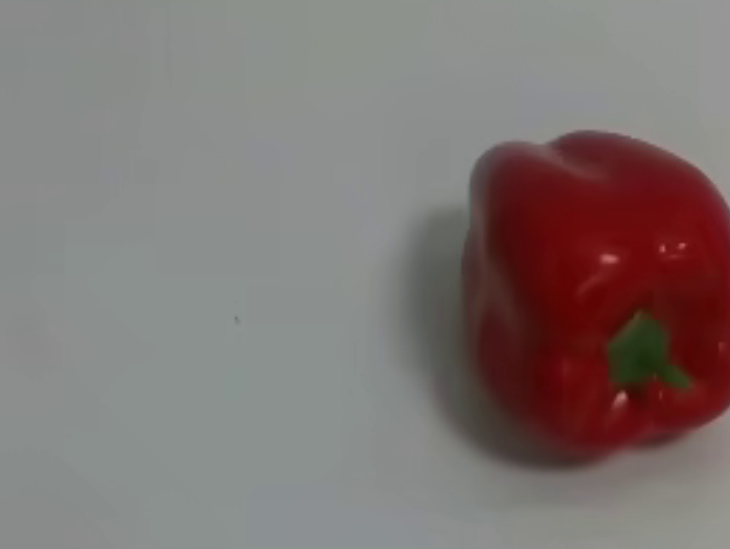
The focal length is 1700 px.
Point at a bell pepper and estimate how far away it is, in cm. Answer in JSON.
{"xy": [609, 332], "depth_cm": 42.5}
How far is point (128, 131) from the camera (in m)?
0.53
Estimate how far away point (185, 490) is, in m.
0.45
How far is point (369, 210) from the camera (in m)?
0.51
